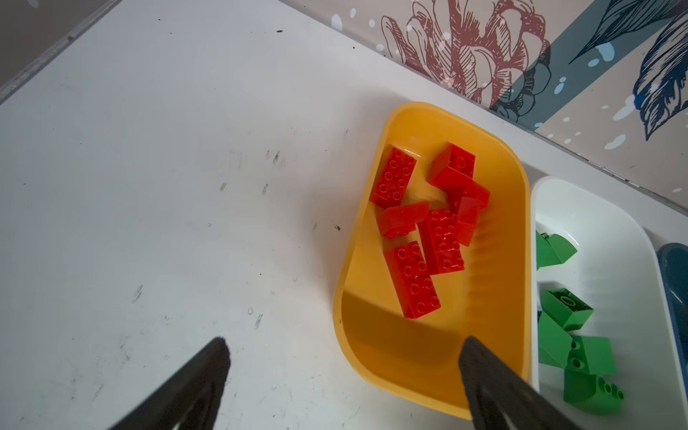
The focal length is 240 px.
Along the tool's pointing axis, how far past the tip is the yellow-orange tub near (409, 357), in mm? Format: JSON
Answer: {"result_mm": 83}
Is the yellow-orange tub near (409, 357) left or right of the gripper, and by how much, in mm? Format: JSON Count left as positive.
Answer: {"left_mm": -65}
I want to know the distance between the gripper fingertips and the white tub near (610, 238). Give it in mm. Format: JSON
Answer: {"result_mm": 379}
